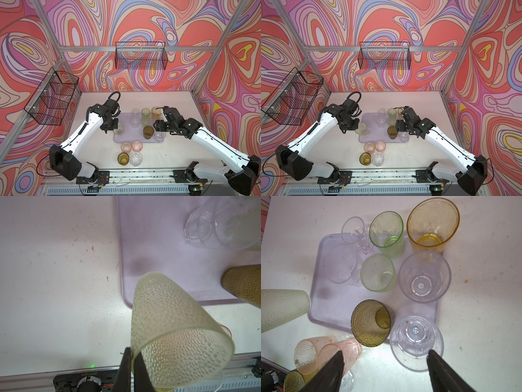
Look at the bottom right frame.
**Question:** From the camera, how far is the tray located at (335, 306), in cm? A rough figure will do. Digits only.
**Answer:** 33

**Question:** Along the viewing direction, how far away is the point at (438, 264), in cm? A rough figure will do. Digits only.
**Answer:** 20

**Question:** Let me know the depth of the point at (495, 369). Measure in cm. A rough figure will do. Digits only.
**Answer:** 23

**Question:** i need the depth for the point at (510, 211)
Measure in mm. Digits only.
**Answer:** 250

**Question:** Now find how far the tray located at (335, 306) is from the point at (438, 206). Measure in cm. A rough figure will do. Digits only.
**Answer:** 34

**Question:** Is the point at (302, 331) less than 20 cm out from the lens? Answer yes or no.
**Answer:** No

